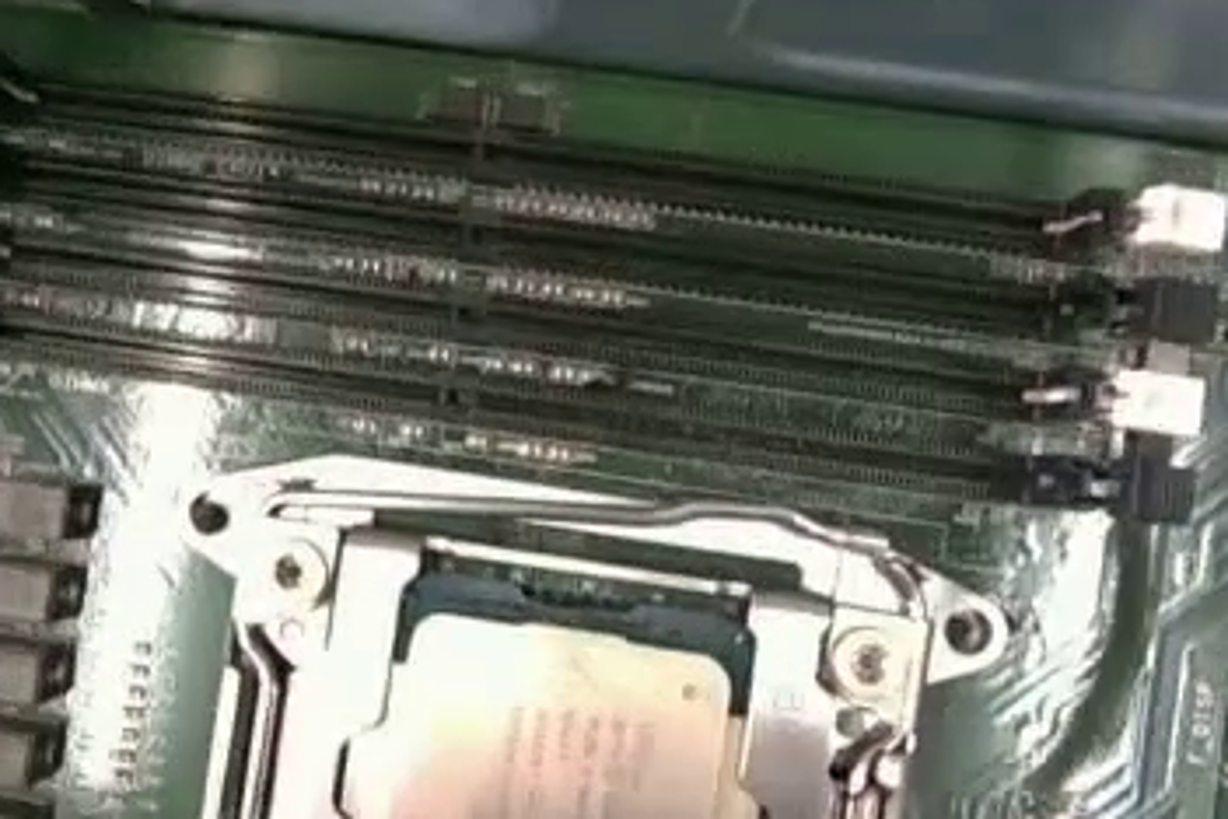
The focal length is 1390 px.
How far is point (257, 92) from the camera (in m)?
0.178
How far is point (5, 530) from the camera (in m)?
0.172
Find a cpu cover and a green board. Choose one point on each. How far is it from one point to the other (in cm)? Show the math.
Cpu cover: at (855, 603), depth ~ 16.5 cm
Green board: at (155, 477), depth ~ 17.7 cm
Difference across the image ~ 8.7 cm
Depth difference = 17.7 - 16.5 = 1.2 cm
Distance = sqrt(difference across the image**2 + depth difference**2) = sqrt(8.7**2 + 1.2**2) = 8.8 cm
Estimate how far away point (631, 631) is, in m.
0.166
